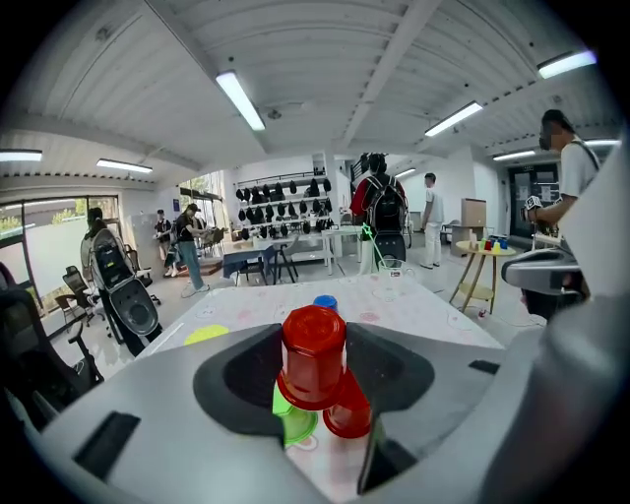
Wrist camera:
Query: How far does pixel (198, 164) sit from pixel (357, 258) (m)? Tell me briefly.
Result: Close to 4.72 meters.
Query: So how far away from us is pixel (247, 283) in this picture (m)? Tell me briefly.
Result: I'd estimate 2.59 meters.
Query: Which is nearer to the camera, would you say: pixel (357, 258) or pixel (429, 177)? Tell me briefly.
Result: pixel (429, 177)
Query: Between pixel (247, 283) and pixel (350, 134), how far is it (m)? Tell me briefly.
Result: ~3.64 meters
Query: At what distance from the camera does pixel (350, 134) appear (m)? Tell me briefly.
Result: Roughly 2.60 meters from the viewpoint.
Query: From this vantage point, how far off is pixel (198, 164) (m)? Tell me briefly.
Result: 2.99 meters, roughly.
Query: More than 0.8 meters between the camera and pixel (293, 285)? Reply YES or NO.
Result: NO
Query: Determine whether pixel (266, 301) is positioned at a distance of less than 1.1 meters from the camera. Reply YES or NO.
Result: YES
